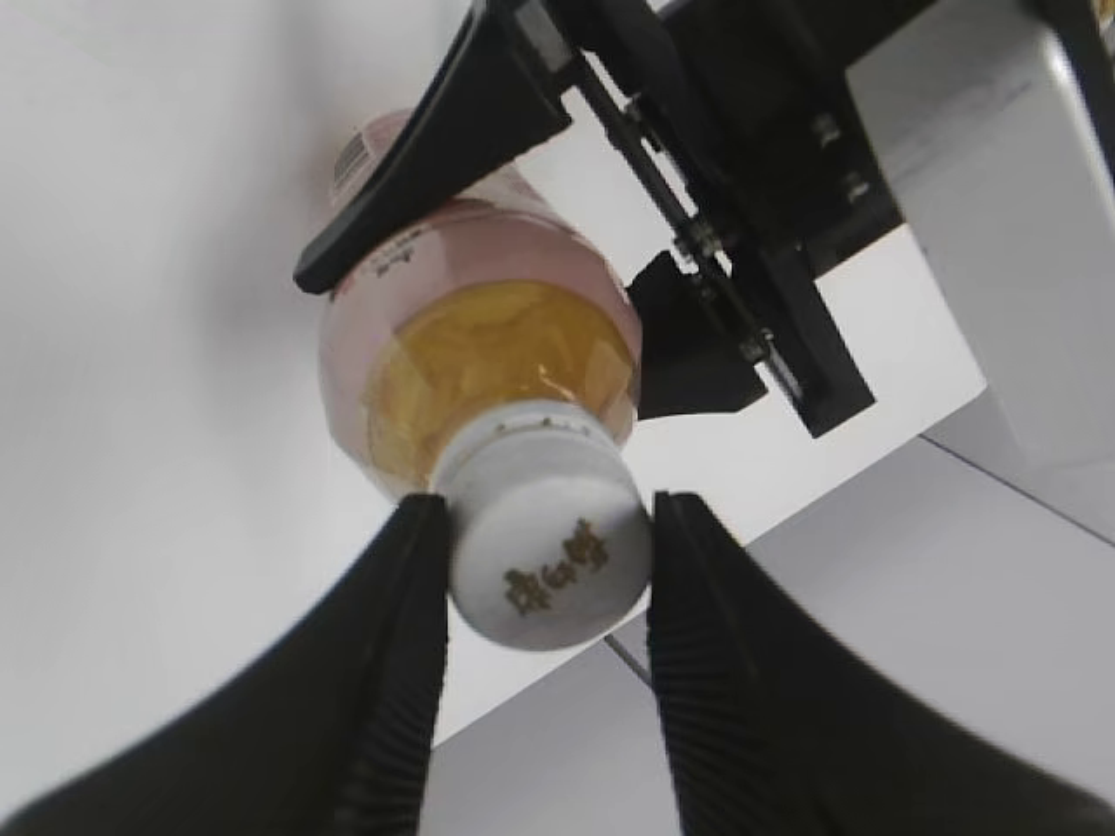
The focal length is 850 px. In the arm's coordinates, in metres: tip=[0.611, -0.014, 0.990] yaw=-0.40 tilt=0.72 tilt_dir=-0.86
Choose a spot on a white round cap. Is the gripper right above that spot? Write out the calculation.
White round cap: at (551, 552)
Going straight down, the gripper lands at: (553, 565)
Error right in the picture ≈ -0.004 m
Error up in the picture ≈ 0.008 m
Picture right, in the arm's axes = (cos(yaw), sin(yaw)) = (cos(-0.40), sin(-0.40)) = (0.921, -0.389)
Picture up, in the arm's axes = (-sin(yaw), cos(yaw)) = (0.389, 0.921)
Move = error right · picture right + error up · picture up = -0.004 · (0.921, -0.389) + 0.008 · (0.389, 0.921) = (-0.001, 0.009) m
New position = tip + move = (0.611, -0.014) + (-0.001, 0.009) = (0.610, -0.005) m
Length of the move = √((-0.001)² + 0.009²) = 0.009 m
Lined up (within 0.02 m)? 0.009 < 0.02, so yes
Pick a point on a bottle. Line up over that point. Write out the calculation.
Bottle: at (481, 338)
Going straight down, the gripper lands at: (553, 565)
Error right in the picture ≈ 0.013 m (measured parallel to the ground, though from here the point appears left of the landing spot)
Error up in the picture ≈ 0.012 m
Picture right, in the arm's axes = (cos(yaw), sin(yaw)) = (cos(-0.40), sin(-0.40)) = (0.921, -0.389)
Picture up, in the arm's axes = (-sin(yaw), cos(yaw)) = (0.389, 0.921)
Move = error right · picture right + error up · picture up = 0.013 · (0.921, -0.389) + 0.012 · (0.389, 0.921) = (0.017, 0.006) m
New position = tip + move = (0.611, -0.014) + (0.017, 0.006) = (0.628, -0.008) m
Length of the move = √(0.017² + 0.006²) = 0.018 m
Already lined up (within 0.02 m)? 0.018 < 0.02, so yes
